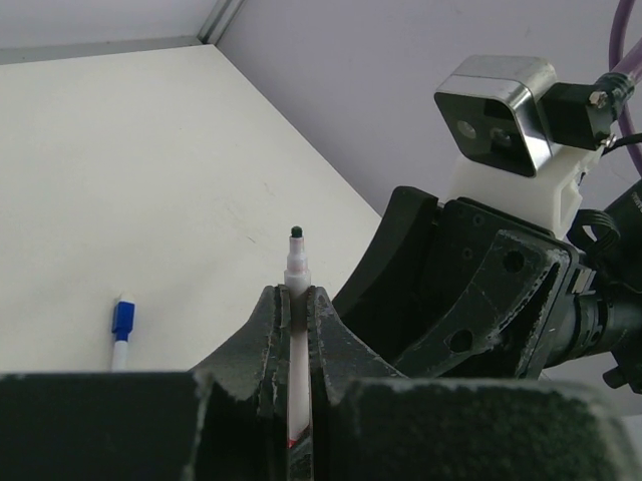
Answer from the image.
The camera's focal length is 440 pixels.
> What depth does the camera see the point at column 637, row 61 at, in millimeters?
164 mm
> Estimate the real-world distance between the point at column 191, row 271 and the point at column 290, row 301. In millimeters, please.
294 mm
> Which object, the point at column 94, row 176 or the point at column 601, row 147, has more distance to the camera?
the point at column 94, row 176
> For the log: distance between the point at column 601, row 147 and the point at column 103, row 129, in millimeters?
438 mm
